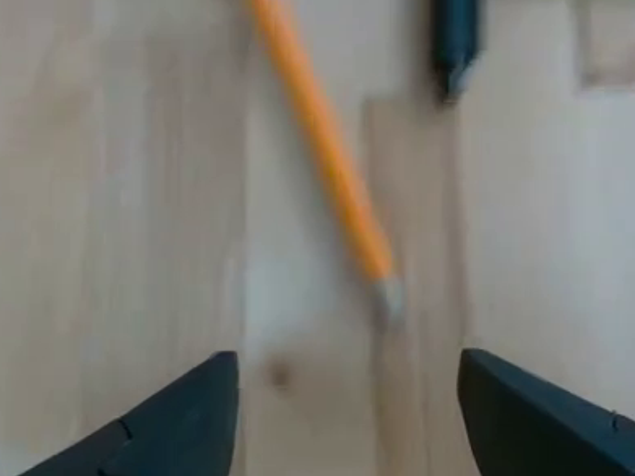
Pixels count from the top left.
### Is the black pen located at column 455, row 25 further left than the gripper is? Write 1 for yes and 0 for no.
0

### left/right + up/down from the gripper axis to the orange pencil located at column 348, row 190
Roughly 0.1 in left and 1.3 in up.

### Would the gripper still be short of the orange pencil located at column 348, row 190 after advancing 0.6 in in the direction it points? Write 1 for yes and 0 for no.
1

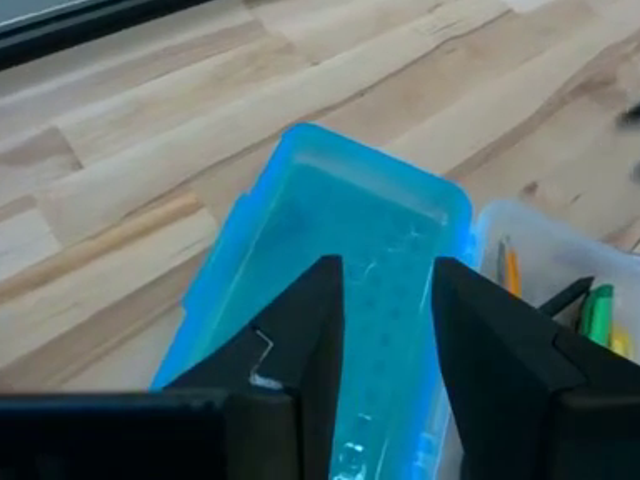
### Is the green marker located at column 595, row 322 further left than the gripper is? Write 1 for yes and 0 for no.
0

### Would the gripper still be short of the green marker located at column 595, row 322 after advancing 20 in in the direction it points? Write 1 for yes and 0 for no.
0

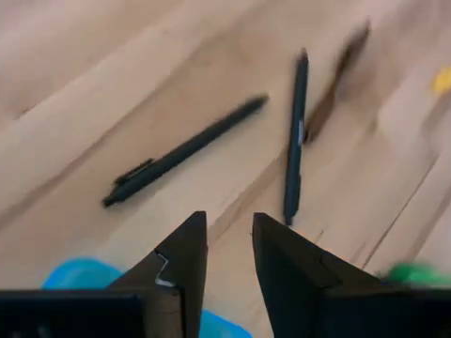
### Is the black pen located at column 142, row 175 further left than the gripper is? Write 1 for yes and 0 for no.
1

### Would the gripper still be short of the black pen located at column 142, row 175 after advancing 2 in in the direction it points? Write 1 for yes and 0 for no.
1

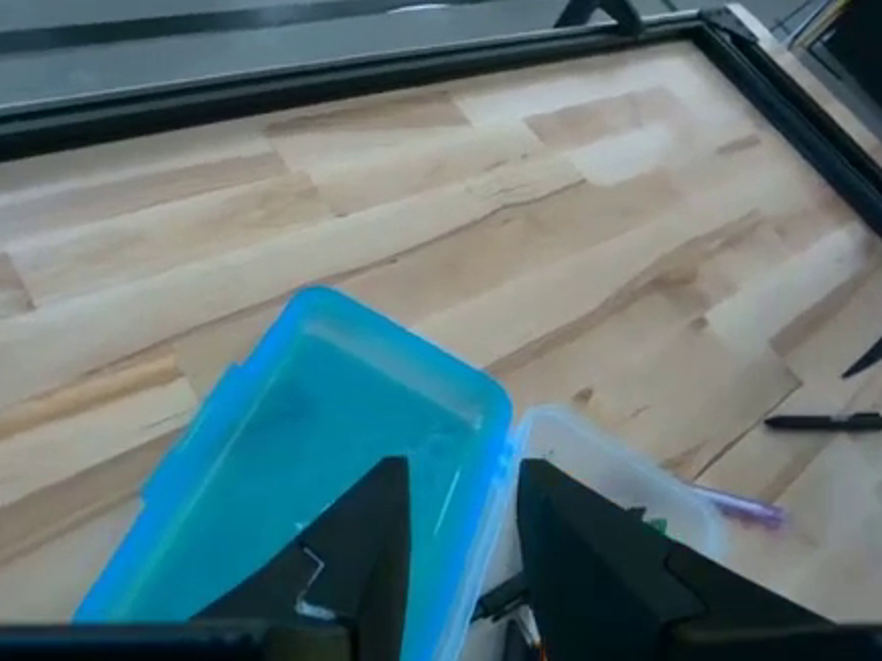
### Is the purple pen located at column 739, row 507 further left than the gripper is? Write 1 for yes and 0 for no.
0

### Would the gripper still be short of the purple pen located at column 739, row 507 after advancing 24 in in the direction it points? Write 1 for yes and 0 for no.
0

